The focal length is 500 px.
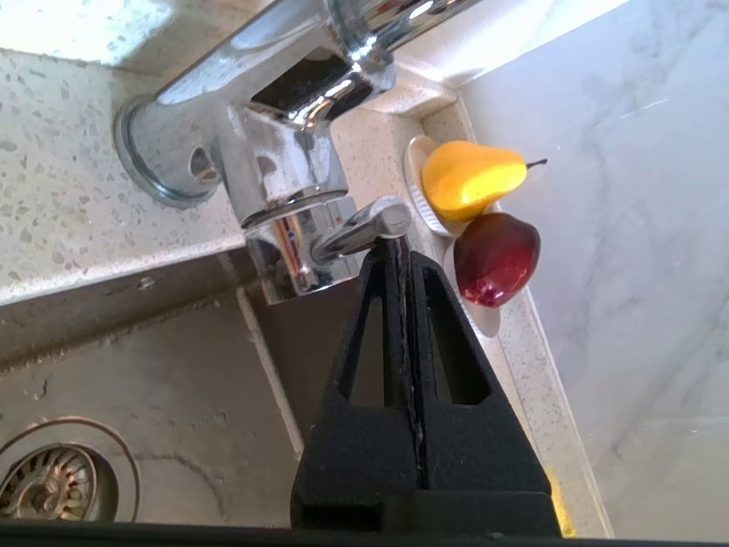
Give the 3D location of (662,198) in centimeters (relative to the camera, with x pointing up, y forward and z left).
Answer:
(7.1, 47.7, -28.4)

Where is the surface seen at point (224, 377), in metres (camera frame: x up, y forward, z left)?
(-0.103, 0.481, 0.139)

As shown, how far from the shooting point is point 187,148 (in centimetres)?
22.3

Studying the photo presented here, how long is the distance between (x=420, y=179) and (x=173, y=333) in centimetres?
27.3

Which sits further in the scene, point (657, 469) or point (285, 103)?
point (657, 469)

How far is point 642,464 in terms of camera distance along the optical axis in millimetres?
530

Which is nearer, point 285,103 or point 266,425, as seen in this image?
point 285,103

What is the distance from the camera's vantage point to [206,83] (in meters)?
0.21

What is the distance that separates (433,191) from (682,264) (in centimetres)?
24.9

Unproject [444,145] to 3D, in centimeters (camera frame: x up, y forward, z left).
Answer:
(13.0, 50.5, -8.1)

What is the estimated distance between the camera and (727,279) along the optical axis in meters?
0.47

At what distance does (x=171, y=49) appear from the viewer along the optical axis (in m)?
0.22

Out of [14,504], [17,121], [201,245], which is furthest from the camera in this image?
[14,504]

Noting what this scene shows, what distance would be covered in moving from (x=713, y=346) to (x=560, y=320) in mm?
139

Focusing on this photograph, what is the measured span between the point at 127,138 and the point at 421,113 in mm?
354

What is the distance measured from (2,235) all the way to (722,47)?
545 millimetres

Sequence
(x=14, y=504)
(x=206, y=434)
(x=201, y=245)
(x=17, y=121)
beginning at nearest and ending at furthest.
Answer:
(x=17, y=121) → (x=201, y=245) → (x=14, y=504) → (x=206, y=434)

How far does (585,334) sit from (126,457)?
0.46m

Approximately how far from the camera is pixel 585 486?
0.55 metres

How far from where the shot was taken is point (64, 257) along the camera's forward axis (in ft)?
0.58

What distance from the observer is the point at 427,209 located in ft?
1.51

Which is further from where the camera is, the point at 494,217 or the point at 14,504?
the point at 494,217

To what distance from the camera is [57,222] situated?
17.8 cm
